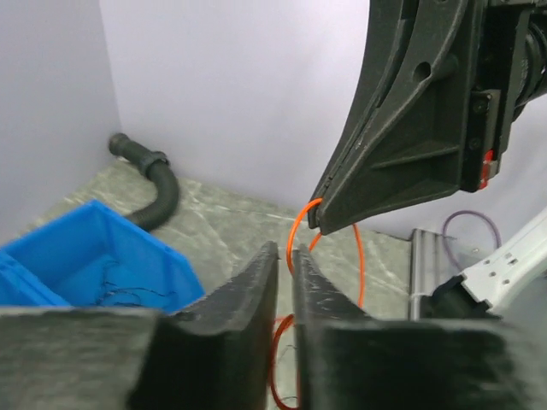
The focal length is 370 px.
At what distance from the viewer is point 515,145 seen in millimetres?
621

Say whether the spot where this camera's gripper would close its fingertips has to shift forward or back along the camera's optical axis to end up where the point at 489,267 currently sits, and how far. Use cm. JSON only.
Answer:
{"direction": "forward", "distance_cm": 31.5}

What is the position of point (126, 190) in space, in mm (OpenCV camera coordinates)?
(-313, -32, 816)

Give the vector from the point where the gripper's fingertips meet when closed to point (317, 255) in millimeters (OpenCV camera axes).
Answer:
(82, 81, 568)

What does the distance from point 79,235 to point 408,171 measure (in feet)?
1.872

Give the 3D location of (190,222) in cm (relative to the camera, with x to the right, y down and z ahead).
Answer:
(-16.6, 3.5, 75.6)

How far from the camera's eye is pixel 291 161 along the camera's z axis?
31.02 inches

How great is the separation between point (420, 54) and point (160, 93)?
729 mm

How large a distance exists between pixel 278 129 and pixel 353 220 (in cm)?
60.8

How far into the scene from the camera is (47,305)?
0.457 meters

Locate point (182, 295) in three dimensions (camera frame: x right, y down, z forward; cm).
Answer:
(-13.8, 13.8, 57.4)

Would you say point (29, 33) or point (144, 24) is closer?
point (29, 33)

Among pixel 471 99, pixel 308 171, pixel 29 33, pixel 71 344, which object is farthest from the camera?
pixel 308 171

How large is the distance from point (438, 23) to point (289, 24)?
0.532 m

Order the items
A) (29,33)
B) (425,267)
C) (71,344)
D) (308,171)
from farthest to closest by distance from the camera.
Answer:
(308,171), (425,267), (29,33), (71,344)

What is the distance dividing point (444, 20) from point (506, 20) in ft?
0.104

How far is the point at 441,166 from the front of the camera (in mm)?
182

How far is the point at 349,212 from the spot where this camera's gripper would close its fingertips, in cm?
3.7

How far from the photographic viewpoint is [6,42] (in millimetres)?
584

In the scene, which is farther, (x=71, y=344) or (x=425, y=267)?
(x=425, y=267)

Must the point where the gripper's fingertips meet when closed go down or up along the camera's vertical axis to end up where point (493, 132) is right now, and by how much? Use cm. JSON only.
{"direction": "up", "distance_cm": 5.3}

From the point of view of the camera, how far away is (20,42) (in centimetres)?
60.4

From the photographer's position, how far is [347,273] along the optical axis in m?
0.687

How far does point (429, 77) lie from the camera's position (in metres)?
0.152

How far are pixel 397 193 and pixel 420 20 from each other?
0.079 meters

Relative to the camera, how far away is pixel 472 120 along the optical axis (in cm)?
16.9
